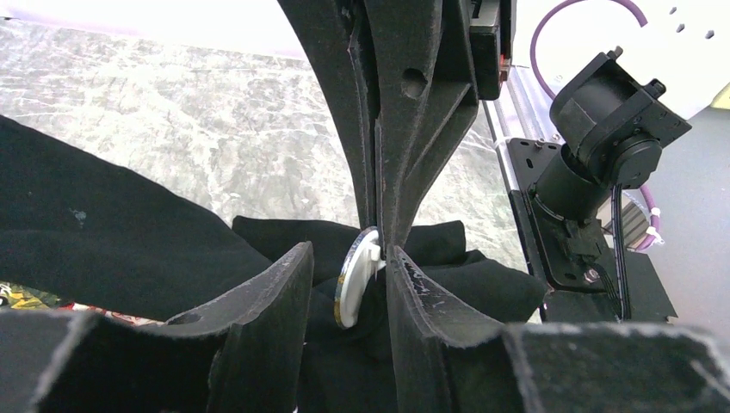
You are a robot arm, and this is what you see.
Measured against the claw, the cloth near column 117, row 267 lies left.
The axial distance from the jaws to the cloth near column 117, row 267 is 4.1 centimetres.
